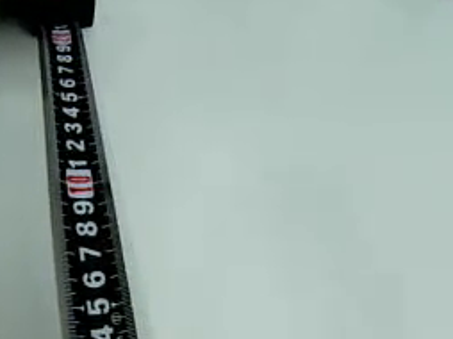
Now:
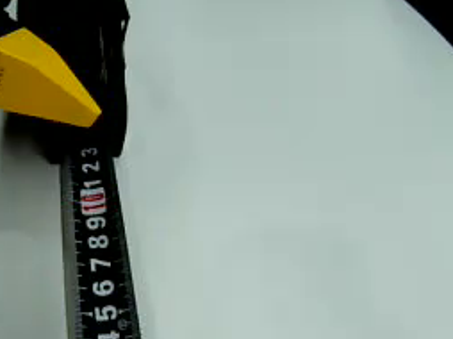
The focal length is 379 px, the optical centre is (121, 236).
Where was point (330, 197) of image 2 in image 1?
[277, 57]
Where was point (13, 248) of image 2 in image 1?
[3, 106]
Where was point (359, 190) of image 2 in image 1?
[305, 53]
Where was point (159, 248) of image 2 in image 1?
[127, 94]
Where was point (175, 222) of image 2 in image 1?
[140, 75]
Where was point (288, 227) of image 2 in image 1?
[238, 76]
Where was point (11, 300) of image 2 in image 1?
[2, 142]
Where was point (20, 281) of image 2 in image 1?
[9, 127]
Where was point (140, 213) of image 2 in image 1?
[110, 72]
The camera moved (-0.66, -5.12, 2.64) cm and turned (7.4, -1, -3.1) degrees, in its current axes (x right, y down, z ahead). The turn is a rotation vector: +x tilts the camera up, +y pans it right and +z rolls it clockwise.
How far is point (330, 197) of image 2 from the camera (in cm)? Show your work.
In image 1: (277, 57)
Lens distortion: too large to triangulate
Estimated depth ≈ 16.1 cm
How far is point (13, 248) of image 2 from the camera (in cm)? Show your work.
In image 1: (3, 106)
Lens distortion: too large to triangulate
Estimated depth ≈ 16.0 cm
